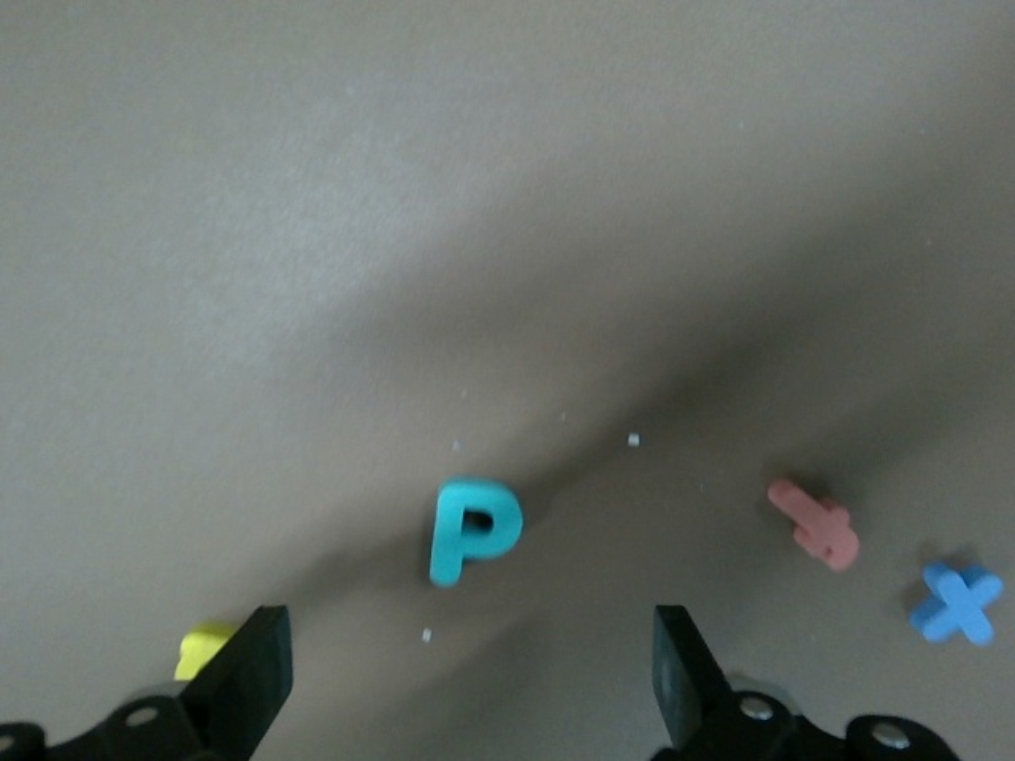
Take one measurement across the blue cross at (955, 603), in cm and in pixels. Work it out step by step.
True size ≈ 2.2 cm
Opposite edges: (949, 635), (963, 570)
Size in the image = √((963 - 949)² + (635 - 570)²) = 66 px
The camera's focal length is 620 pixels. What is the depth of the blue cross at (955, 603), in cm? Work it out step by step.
Distance = focal length · true size / size in the image = 620 · 2.2 / 66 = 20.7 cm
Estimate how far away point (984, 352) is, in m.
0.193
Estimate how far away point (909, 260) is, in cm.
18.5
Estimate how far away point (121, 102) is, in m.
0.159
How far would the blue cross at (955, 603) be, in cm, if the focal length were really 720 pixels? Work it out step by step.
Distance = focal length · true size / size in the image = 720 · 2.2 / 66 = 24.0 cm
